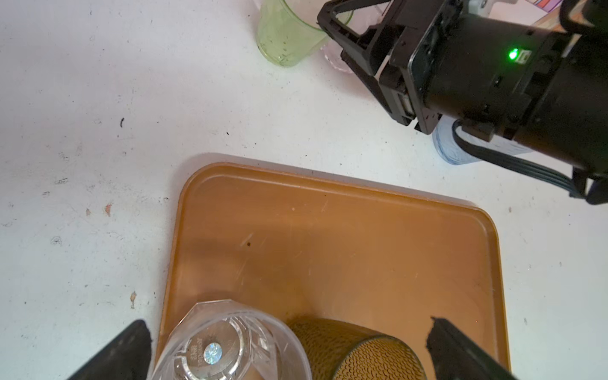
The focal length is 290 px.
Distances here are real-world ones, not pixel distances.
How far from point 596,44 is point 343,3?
142 millimetres

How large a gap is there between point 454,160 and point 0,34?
44.9 centimetres

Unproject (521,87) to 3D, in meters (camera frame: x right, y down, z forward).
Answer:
(0.112, -0.050, 0.153)

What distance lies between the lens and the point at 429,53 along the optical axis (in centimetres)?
16.6

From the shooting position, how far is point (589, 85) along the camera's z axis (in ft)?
0.45

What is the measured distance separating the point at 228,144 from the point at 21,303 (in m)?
0.17

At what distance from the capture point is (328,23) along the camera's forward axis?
201 millimetres

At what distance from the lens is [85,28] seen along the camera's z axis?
21.3cm

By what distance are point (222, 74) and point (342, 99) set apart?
0.13 m

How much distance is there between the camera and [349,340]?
17.2 centimetres

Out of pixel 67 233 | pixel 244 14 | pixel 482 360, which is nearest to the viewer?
pixel 482 360

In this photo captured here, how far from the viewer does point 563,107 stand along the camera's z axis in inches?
5.67

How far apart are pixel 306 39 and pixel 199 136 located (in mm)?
119

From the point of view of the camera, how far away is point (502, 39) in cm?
15.8

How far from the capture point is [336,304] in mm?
274

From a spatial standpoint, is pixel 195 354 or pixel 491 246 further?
pixel 491 246

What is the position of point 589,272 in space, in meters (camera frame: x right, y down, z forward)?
(0.452, 0.121, 0.488)

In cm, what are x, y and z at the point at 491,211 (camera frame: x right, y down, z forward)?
(25.0, 2.6, 40.3)

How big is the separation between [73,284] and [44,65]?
0.493ft

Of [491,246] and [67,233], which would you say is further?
[491,246]

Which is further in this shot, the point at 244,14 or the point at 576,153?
the point at 244,14

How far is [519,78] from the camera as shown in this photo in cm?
15.3

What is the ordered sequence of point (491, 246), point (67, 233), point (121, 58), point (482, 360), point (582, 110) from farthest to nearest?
1. point (491, 246)
2. point (121, 58)
3. point (67, 233)
4. point (582, 110)
5. point (482, 360)
